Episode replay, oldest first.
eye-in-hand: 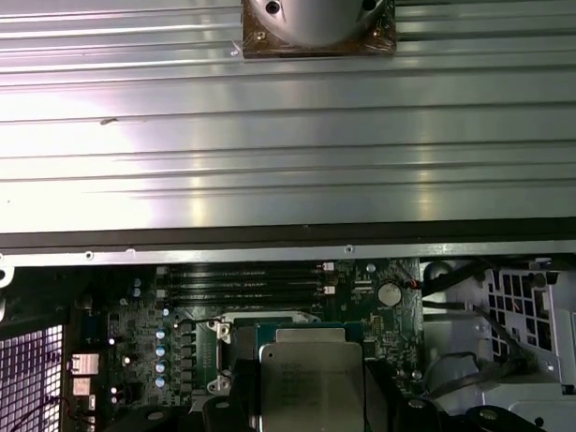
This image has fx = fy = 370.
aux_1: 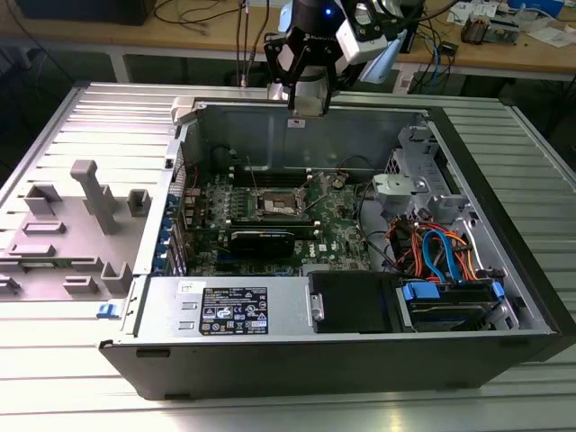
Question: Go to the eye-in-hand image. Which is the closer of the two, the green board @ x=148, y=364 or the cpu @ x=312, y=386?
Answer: the cpu

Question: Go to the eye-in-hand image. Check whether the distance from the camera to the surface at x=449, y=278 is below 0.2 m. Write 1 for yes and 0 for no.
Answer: 0

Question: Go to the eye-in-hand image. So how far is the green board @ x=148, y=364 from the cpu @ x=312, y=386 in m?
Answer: about 0.241 m

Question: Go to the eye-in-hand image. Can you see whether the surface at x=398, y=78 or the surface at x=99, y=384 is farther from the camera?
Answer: the surface at x=398, y=78

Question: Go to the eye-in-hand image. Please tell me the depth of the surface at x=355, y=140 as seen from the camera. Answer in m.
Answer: about 0.383 m

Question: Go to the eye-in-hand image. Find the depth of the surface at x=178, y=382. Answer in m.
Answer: about 0.328 m

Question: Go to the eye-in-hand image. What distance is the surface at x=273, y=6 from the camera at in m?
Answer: about 0.362 m

